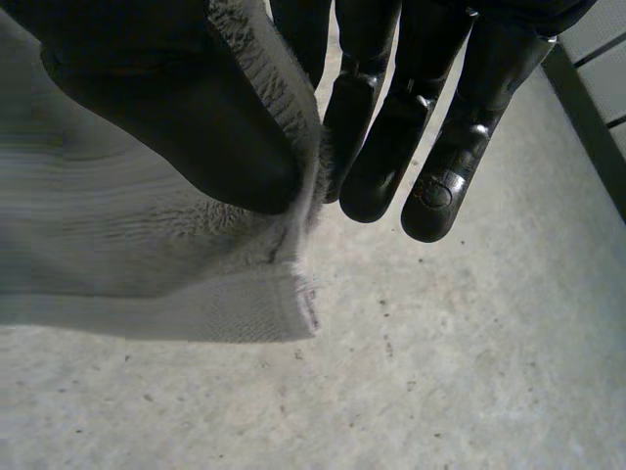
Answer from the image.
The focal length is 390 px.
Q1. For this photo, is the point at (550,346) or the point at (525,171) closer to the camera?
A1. The point at (550,346) is closer to the camera.

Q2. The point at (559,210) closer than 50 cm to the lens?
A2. no

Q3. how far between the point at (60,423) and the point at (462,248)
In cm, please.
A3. My estimate is 81 cm.

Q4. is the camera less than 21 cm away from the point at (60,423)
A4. no

